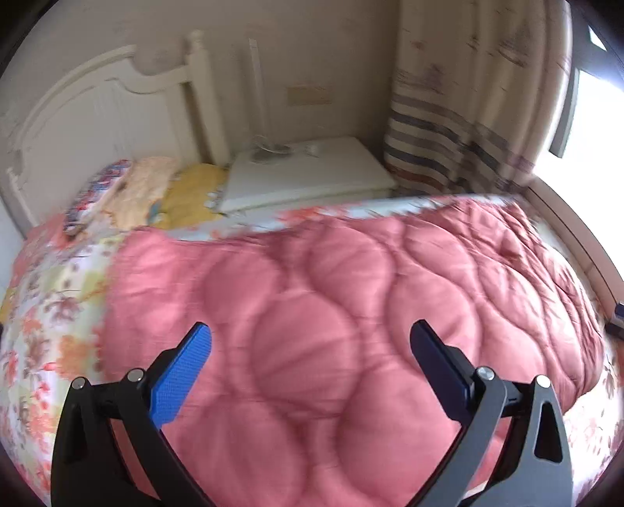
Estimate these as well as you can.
(1) Estimate how far the point at <309, 160> lies from the point at <419, 66> in the physical scene. Use cm.
Solution: approx. 50.9 cm
(2) Find the depth of the point at <346, 205>. Use cm.
Solution: approx. 36.1 cm
(3) Determine the distance from the point at <346, 205> to the point at <273, 370>. Use cm.
Solution: approx. 27.3 cm
(4) Figure out whether the point at <419, 66> or the point at <276, 97> is nearer the camera.
Solution: the point at <419, 66>
(5) Need the farther of the point at <309, 160> and the point at <483, 259> from the camera.
Solution: the point at <309, 160>
(6) is the point at <273, 370> closer than 21 cm to the camera
Answer yes or no.
Solution: yes
(7) What depth does the camera see the point at <416, 261> at, in cm?
Solution: approx. 20.8 cm
